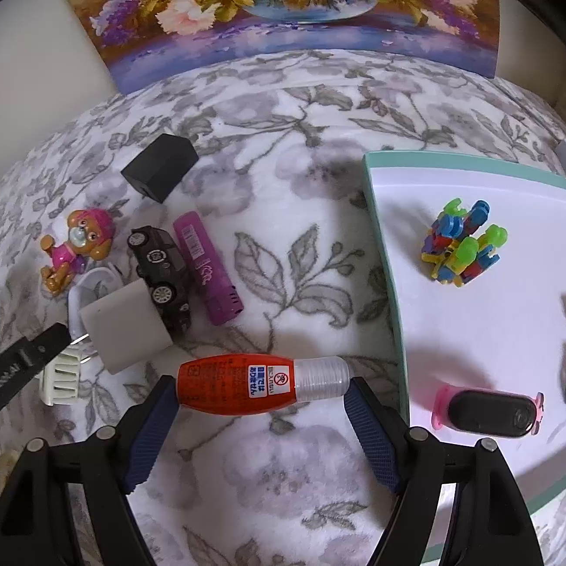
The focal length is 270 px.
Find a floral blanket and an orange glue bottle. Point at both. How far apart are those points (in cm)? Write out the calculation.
Floral blanket: at (279, 488), depth ≈ 12.3 cm
Orange glue bottle: at (228, 384), depth ≈ 10.3 cm
Gap in the image plane ≈ 7.3 cm
Depth gap = 12.3 - 10.3 = 2.0 cm
Distance = sqrt(gap in the image plane^2 + depth gap^2) = sqrt(7.3^2 + 2.0^2) = 7.6 cm
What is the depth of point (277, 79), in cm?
21.0
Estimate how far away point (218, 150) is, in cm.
19.0
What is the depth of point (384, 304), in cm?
13.7
